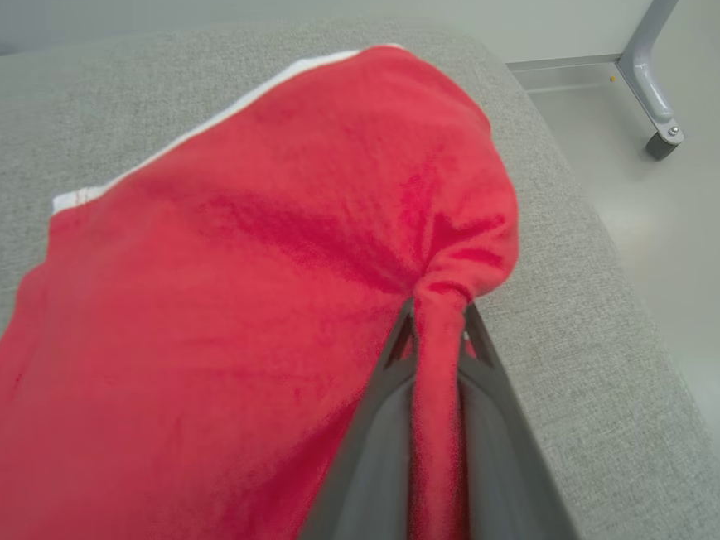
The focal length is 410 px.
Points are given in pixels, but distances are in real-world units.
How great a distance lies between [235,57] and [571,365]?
253 millimetres

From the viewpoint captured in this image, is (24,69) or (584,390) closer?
(584,390)

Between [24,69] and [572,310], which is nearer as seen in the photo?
[572,310]

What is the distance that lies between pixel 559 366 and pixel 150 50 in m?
0.286

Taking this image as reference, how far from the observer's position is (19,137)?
21.7cm

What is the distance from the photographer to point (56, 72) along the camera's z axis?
0.793ft

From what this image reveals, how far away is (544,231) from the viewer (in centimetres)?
20.8

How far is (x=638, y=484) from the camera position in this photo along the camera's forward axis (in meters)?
0.155

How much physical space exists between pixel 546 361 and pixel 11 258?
0.235 metres

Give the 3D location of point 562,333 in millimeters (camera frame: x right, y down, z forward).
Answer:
(97, 31, 185)

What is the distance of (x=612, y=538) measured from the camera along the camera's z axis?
0.482 feet

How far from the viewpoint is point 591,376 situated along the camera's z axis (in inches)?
6.88

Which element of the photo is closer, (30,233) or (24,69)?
(30,233)

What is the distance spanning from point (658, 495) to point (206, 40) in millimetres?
339

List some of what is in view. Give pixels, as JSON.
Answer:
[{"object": "folded garment", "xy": [207, 324]}]

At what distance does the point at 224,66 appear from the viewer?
0.248 metres

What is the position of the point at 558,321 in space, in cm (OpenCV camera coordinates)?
(9.6, 2.6, 18.8)

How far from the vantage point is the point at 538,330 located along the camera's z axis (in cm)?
18.6
